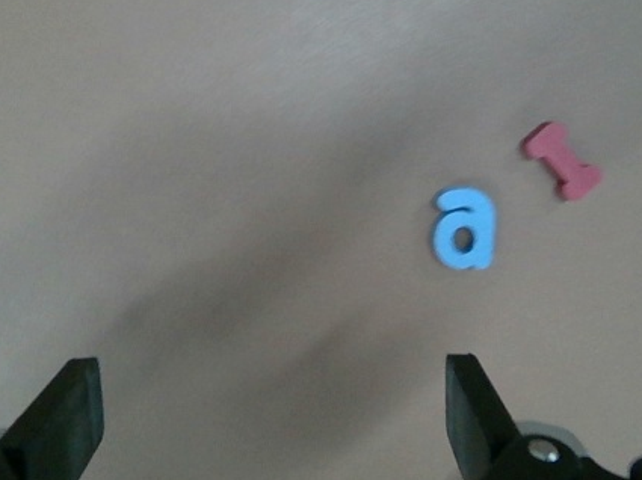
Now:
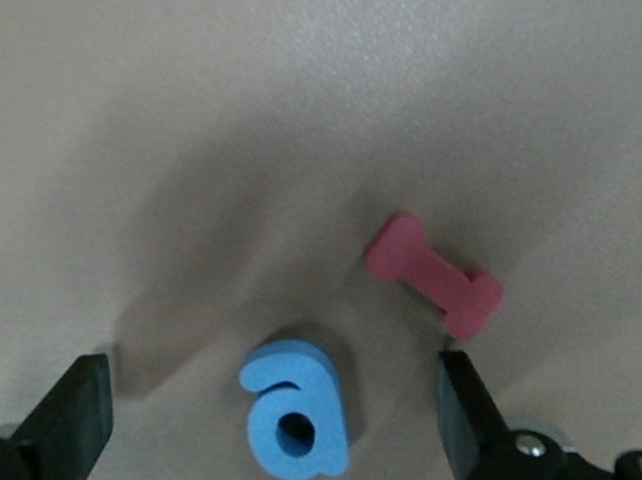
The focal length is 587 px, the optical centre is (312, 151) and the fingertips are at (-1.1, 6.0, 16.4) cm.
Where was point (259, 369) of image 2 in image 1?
[451, 197]
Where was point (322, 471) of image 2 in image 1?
[475, 264]
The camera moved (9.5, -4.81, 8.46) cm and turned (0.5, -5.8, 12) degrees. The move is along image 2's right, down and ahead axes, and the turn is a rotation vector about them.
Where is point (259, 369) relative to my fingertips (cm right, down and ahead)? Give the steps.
In image 1: (451, 197)
Lens distortion: small
With the camera's turn undone = (451, 197) rotated by (-0.5, 5.8, -12) degrees = (523, 166)
Parallax in x = 523 - 259 = 264 px
Pixels from centre = 523 - 312 = 211 px
Depth = (focal length * move right - pixels from centre * move ahead) / parallax = (587 * 9.5 - 211 * 8.46) / 264 = (5576.5 - 1785.06) / 264 = 3791.44 / 264 = 14.4 cm
Right of the camera = (x - centre x) * depth / focal length = (259 - 312) * 14.4 / 587 = -1.3 cm
Down from the camera = (y - centre y) * depth / focal length = (369 - 151) * 14.4 / 587 = 5.3 cm
From the fingertips = (right, down, depth) - fingertips = (-1.3, 5.3, 14.4) - (-1.1, 6.0, 16.4) = (-0.2, -0.7, -2.0) cm
Between the fingers? yes
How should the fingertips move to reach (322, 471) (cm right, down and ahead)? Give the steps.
In image 1: (475, 264)
Lens distortion: small
With the camera's turn undone = (475, 264) rotated by (-0.5, 5.8, -12) degrees = (563, 229)
Parallax in y = 229 - 471 = -242 px
Pixels from centre = 229 - 151 = 78 px
Depth = (focal length * move down - pixels from centre * move ahead) / parallax = (587 * (-4.81) - 78 * 8.46) / (-242) = (-2823.47 - 659.88) / (-242) = -3483.35 / (-242) = 14.4 cm
Right of the camera = (x - centre x) * depth / focal length = (322 - 312) * 14.4 / 587 = 0.2 cm
Down from the camera = (y - centre y) * depth / focal length = (471 - 151) * 14.4 / 587 = 7.9 cm
From the fingertips = (right, down, depth) - fingertips = (0.2, 7.9, 14.4) - (-1.1, 6.0, 16.4) = (1.3, 1.9, -2.0) cm
Between the fingers? maybe
